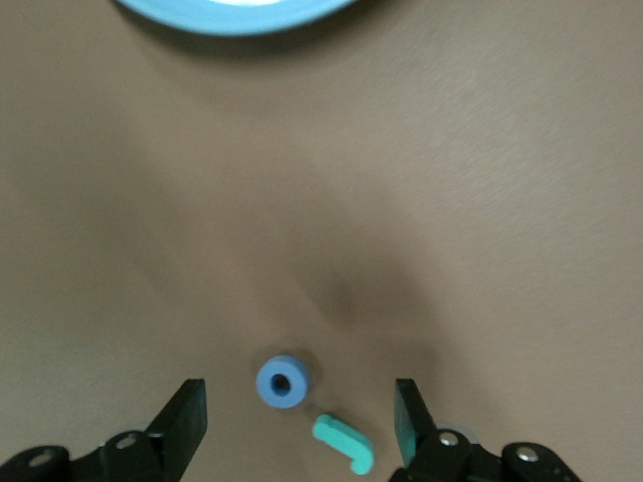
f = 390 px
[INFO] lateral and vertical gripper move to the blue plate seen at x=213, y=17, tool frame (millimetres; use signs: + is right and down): -35, -155
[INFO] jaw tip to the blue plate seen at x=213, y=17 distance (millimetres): 159
